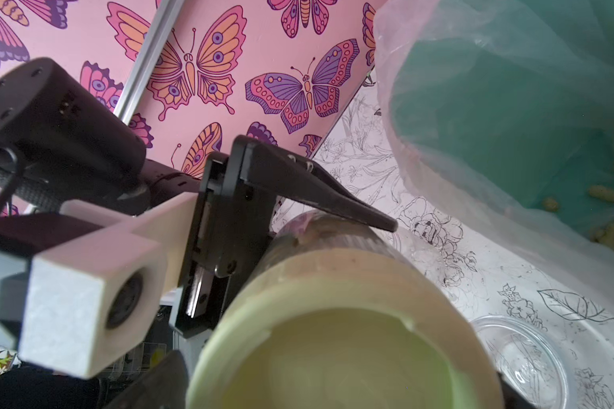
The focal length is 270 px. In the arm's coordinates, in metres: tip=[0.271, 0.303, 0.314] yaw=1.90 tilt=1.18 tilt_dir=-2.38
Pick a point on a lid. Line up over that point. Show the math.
Lid: at (523, 352)
Where the gripper would land: (523, 379)
Error right in the picture ~ 0.008 m
Error up in the picture ~ 0.023 m
Picture right, in the arm's axes = (cos(yaw), sin(yaw)) = (cos(1.90), sin(1.90)) = (-0.323, 0.946)
Picture up, in the arm's axes = (-sin(yaw), cos(yaw)) = (-0.946, -0.323)
Move = error right * picture right + error up * picture up = 0.008 * (-0.323, 0.946) + 0.023 * (-0.946, -0.323) = (-0.024, 0.000) m
New position = tip + move = (0.271, 0.303) + (-0.024, 0.000) = (0.247, 0.303) m
Distance to move = sqrt((-0.024)**2 + 0.000**2) = 0.024 m
Lined up before the move (within 0.02 m)? 0.024 >= 0.02, so no
